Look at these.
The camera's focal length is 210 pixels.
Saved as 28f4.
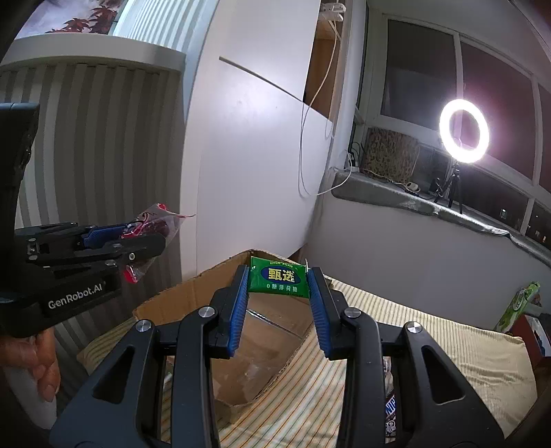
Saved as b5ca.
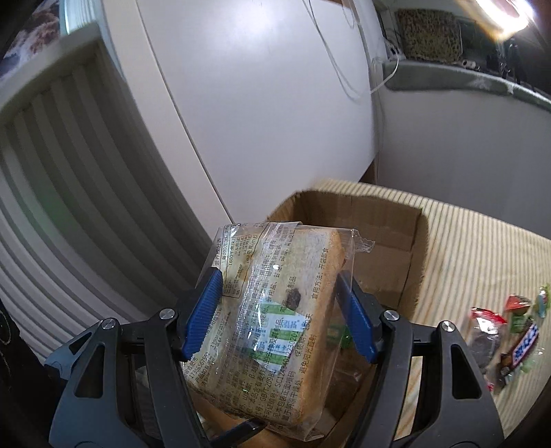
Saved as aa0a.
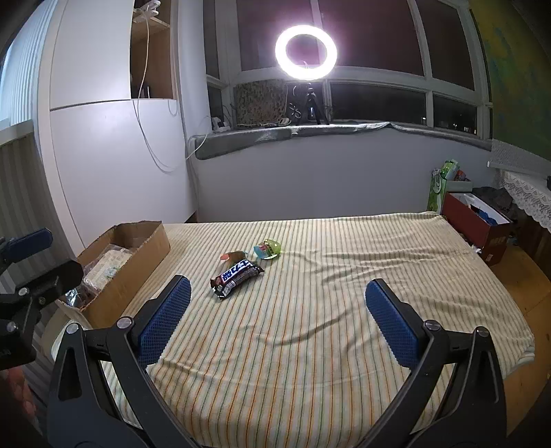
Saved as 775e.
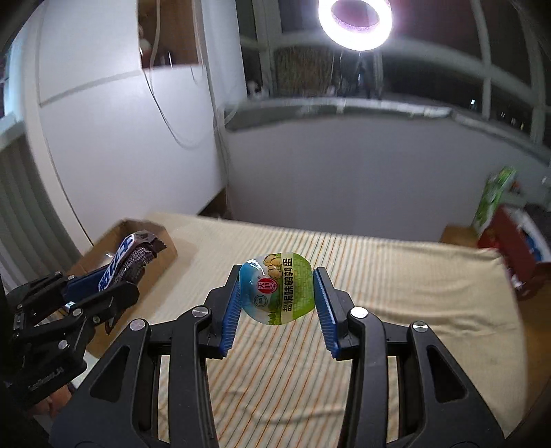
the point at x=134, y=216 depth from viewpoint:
46.4 cm
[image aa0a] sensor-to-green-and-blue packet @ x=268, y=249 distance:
35.3 cm
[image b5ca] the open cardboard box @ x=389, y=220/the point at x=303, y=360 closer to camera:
the point at x=303, y=360
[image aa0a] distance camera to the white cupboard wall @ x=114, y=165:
44.5 cm
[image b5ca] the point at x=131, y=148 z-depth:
24.7 cm
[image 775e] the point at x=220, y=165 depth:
82.8 cm
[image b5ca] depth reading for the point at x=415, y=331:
6.1 cm
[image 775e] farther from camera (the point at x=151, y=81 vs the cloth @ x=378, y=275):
the point at x=151, y=81
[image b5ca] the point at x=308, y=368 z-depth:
7.0 cm
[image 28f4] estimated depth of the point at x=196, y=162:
28.3 cm
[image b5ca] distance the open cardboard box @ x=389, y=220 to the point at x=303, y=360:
18.1 cm
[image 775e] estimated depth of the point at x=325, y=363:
19.0 cm
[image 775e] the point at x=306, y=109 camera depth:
62.2 cm
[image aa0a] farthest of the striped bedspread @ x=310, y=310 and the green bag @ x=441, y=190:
the green bag
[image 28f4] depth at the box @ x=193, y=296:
27.5 cm
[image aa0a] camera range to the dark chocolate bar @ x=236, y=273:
29.9 cm
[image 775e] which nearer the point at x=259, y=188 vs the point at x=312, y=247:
the point at x=312, y=247
